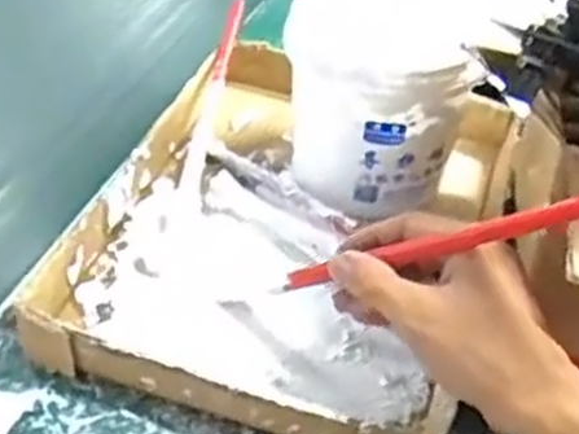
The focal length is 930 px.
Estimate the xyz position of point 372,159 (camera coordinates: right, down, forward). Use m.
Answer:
(0.051, -0.036, 0.584)

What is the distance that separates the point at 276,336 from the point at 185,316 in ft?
0.18

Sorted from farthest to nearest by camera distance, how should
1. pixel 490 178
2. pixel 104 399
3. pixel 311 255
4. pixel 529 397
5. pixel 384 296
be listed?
pixel 490 178 > pixel 311 255 > pixel 104 399 > pixel 384 296 > pixel 529 397

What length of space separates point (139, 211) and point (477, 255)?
9.99 inches

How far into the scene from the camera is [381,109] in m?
0.55

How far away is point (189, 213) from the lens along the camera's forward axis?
0.60 meters

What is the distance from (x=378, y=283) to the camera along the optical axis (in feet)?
1.45

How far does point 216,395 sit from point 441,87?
0.734 feet

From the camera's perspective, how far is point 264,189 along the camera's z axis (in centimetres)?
61.7

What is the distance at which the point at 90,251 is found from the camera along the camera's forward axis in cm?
56.7

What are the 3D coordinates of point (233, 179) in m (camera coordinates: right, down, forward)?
(-0.037, -0.025, 0.621)

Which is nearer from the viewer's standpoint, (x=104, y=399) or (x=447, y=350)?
(x=447, y=350)

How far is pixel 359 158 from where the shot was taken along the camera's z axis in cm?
58.5

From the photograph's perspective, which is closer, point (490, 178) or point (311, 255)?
point (311, 255)

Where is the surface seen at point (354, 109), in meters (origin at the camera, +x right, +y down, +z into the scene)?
(0.039, -0.065, 0.564)

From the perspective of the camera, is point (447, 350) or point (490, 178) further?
point (490, 178)

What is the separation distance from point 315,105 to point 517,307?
221 millimetres

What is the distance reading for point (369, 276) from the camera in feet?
1.47

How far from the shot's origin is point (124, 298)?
0.55 meters

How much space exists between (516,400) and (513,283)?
54 mm

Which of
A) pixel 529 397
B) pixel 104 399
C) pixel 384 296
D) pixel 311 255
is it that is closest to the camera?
pixel 529 397

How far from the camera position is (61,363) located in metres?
0.51

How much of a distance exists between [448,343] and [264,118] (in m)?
0.31
